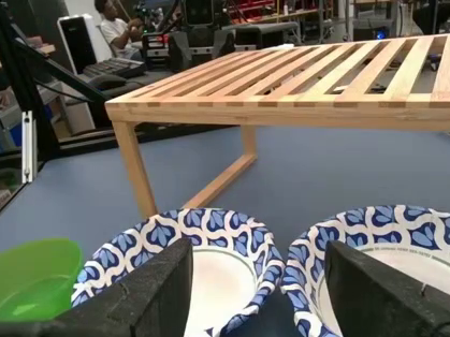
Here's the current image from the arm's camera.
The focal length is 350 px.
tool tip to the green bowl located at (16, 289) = 0.348 m
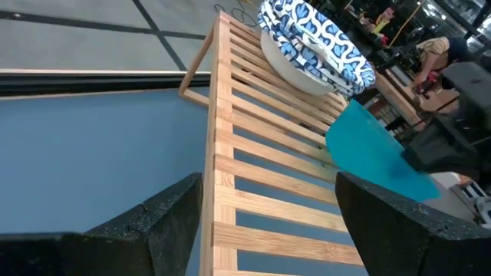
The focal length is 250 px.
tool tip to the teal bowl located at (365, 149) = 0.172 m
